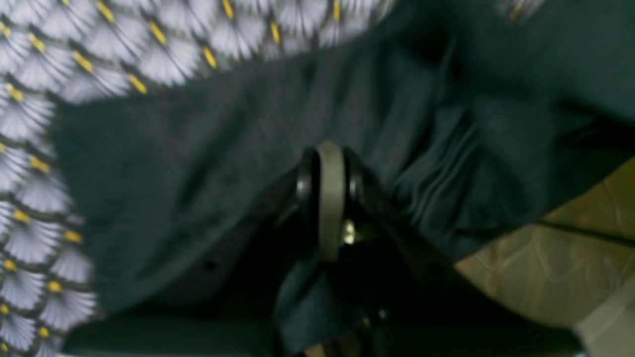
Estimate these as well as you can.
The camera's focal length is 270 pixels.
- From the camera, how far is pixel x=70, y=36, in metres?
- 0.123 m
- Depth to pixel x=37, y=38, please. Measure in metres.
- 0.121 m
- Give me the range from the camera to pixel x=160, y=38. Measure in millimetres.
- 129 mm
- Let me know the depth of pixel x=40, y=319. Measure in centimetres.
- 12.6 cm
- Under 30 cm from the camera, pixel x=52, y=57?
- yes
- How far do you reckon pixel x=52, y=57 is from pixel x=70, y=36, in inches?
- 0.5 in
